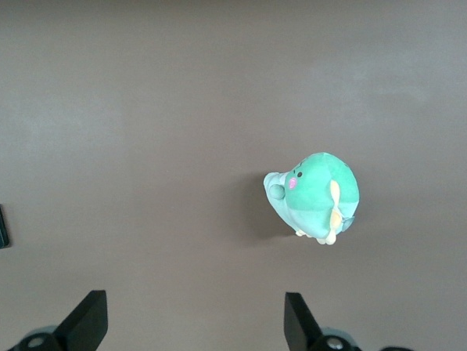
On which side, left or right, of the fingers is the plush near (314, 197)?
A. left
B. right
B. right
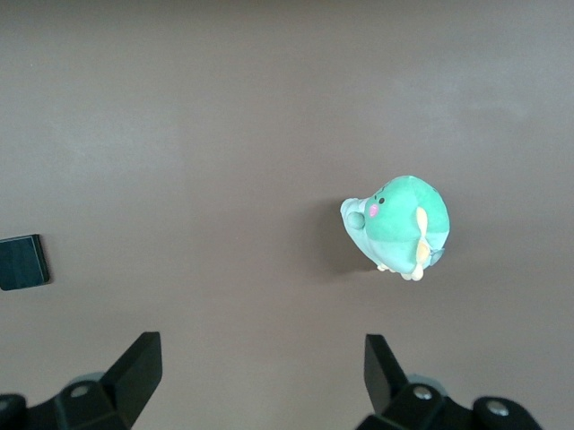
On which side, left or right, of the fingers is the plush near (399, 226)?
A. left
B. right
B. right
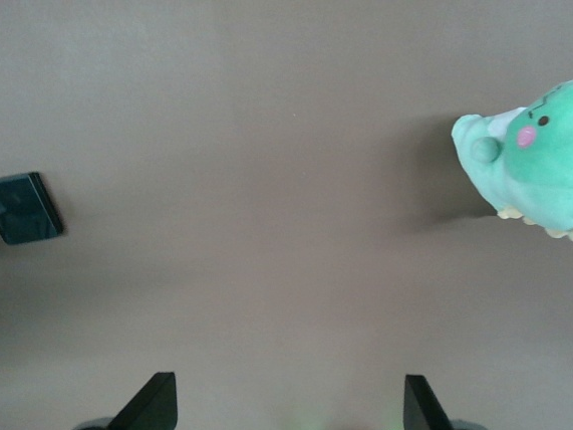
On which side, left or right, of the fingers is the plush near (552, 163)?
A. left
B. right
B. right
